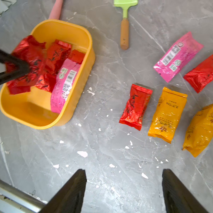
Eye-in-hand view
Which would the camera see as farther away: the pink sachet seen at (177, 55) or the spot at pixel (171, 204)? The pink sachet seen at (177, 55) is the farther one.
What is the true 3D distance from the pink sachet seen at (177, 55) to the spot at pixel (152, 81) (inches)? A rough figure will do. Looks like 3 in.
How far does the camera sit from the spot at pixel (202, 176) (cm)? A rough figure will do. Around 24 cm.
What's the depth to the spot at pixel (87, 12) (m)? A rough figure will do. 0.40 m or so.
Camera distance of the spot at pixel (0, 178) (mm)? I'd say 338 mm.
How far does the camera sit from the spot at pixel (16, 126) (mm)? Roughly 358 mm.
